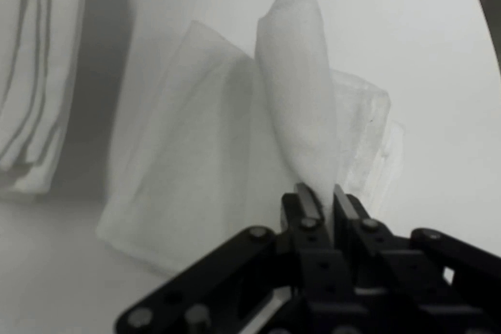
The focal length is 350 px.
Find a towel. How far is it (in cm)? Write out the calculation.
Position in the image: (235, 141)
Edges: (127, 165), (374, 86)
Apparent span = sqrt((374 - 127)^2 + (165 - 86)^2) = 259 px
Physical span: about 18.3 cm
Distance from the camera = focal length * physical span / apparent span = 350 * 18.3 / 259 = 24.7 cm
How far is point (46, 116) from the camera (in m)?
0.17
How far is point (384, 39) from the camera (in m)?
0.27
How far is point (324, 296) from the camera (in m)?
0.09
